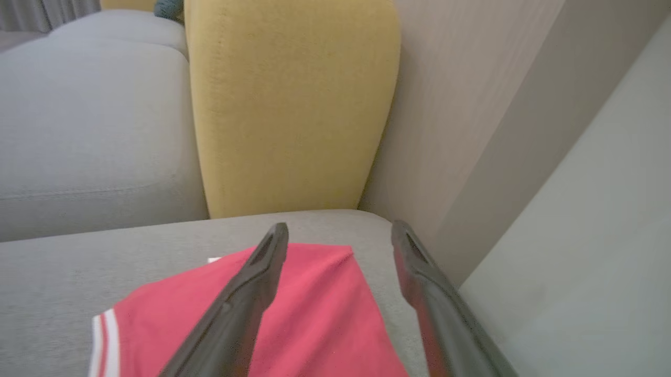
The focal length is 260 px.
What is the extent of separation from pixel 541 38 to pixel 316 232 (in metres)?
0.331

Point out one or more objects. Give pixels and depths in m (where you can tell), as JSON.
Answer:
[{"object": "garment", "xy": [325, 325]}, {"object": "yellow cushion", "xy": [288, 105], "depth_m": 0.357}, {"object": "pale wall", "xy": [472, 105], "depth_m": 0.332}]

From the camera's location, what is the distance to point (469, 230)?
1.302ft

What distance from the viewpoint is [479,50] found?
12.39 inches

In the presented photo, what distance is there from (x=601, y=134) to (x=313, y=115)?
1.171 ft

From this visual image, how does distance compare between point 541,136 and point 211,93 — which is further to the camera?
point 211,93

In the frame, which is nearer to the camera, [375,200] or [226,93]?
[226,93]

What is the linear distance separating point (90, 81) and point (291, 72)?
0.629m

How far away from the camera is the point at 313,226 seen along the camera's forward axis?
14.83 inches

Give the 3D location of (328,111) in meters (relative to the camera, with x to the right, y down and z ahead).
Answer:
(-0.011, -0.146, 0.384)

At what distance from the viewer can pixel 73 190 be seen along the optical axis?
373mm

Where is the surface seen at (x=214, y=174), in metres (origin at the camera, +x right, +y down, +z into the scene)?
(-0.201, -0.058, 0.426)

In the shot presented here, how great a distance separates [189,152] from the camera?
20.21 inches

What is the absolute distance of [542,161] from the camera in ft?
1.046

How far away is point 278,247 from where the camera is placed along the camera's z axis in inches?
3.62

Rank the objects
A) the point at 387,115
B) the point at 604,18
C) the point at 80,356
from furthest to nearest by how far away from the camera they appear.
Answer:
the point at 387,115, the point at 604,18, the point at 80,356

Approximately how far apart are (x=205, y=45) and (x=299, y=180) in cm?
22.3

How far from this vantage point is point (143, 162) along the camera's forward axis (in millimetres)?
440
